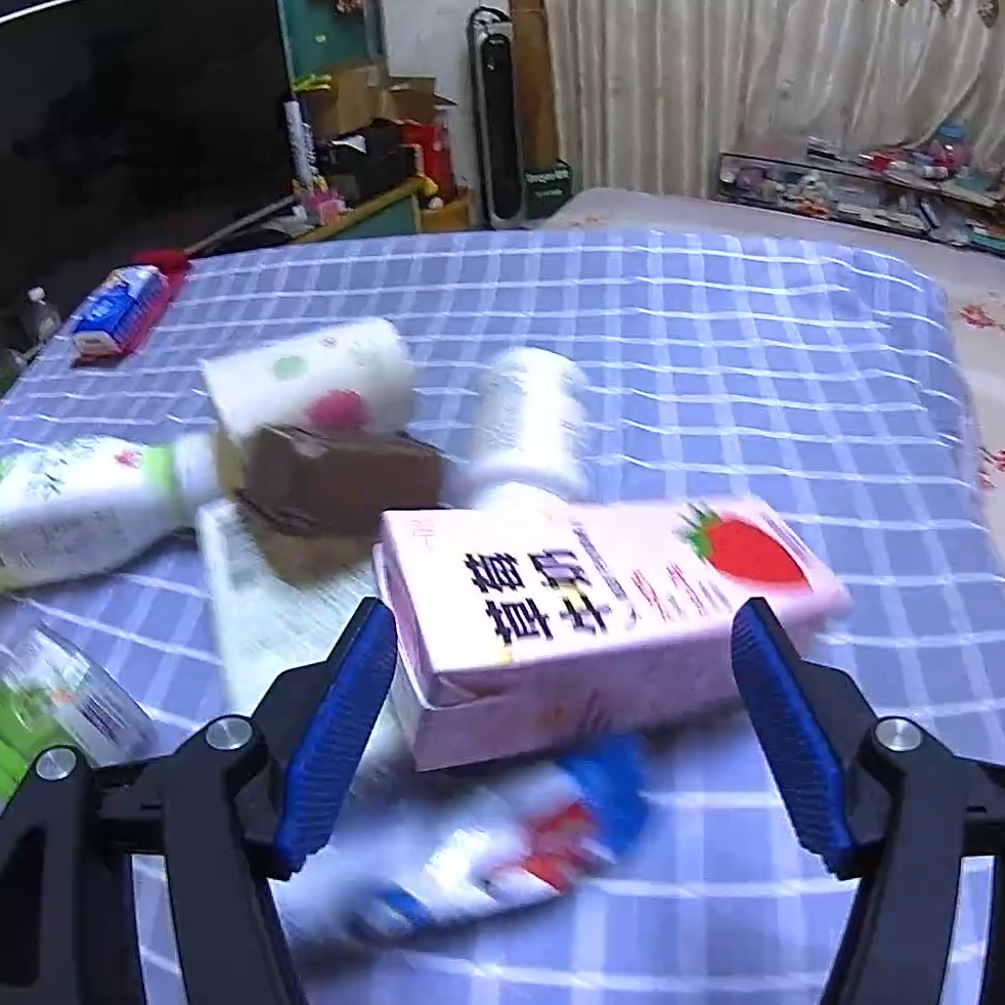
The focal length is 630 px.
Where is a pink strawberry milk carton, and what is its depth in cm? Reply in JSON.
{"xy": [548, 625], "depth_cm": 12.7}
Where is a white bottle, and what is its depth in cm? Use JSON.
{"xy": [82, 506], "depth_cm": 20.0}
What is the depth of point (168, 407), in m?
0.321
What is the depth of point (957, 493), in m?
0.238
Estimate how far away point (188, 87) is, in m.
1.324
